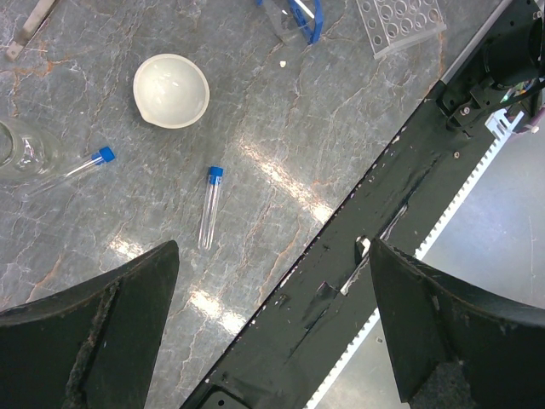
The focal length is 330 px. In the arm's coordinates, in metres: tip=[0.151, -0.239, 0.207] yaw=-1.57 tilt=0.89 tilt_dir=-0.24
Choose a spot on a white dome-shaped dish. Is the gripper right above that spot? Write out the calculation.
White dome-shaped dish: at (171, 89)
Going straight down, the gripper lands at: (222, 219)
Gap right in the image ≈ -0.048 m
Gap up in the image ≈ 0.121 m
Image right, in the arm's axes = (cos(yaw), sin(yaw)) = (cos(-1.57), sin(-1.57)) = (0.001, -1.000)
Image up, in the arm's axes = (-sin(yaw), cos(yaw)) = (1.000, 0.001)
Move = gap right × image right + gap up × image up = -0.048 × (0.001, -1.000) + 0.121 × (1.000, 0.001) = (0.121, 0.048) m
Target = tip + move = (0.151, -0.239) + (0.121, 0.048) = (0.272, -0.191) m
Length of the move = √(0.121² + 0.048²) = 0.130 m
Lined up (within 0.02 m)? 0.130 ≥ 0.02, so no
